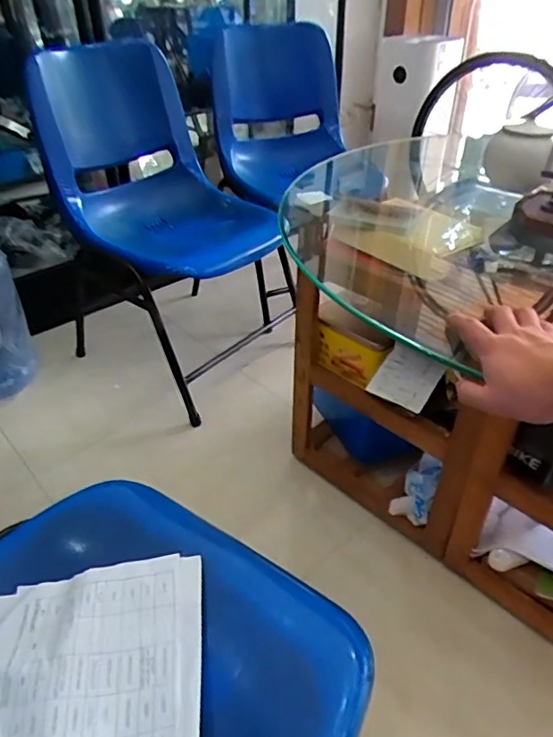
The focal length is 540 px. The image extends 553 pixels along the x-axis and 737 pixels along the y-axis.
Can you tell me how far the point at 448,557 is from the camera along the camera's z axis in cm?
103.2

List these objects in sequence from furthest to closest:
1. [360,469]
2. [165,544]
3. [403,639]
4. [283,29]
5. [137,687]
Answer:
[283,29], [360,469], [403,639], [165,544], [137,687]

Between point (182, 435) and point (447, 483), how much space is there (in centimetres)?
69.2

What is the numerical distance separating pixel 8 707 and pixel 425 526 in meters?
0.757

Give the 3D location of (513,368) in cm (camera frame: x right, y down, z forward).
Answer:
(20.5, 0.0, 46.6)

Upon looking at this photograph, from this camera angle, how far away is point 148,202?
140.3cm

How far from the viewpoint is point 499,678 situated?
91.2cm

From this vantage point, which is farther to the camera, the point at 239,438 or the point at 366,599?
the point at 239,438

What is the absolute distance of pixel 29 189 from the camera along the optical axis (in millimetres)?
2154

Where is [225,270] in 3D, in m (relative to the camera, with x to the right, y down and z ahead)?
(-0.122, -0.232, 1.279)

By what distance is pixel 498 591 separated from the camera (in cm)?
97.7

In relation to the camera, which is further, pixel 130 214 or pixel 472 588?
pixel 130 214

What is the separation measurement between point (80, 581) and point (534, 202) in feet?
2.631

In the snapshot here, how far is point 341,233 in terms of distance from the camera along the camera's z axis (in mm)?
930

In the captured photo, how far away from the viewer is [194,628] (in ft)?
1.801

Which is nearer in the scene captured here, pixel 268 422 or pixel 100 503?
pixel 100 503

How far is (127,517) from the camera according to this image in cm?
68.1

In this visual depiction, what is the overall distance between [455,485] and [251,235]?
795mm

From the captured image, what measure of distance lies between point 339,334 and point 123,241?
0.603 metres

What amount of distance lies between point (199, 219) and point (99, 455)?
26.58 inches

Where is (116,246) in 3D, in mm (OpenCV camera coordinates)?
(-374, -284, 1257)

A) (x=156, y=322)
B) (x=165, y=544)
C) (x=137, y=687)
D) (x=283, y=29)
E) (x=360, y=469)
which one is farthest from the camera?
(x=283, y=29)

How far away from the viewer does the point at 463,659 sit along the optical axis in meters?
0.940
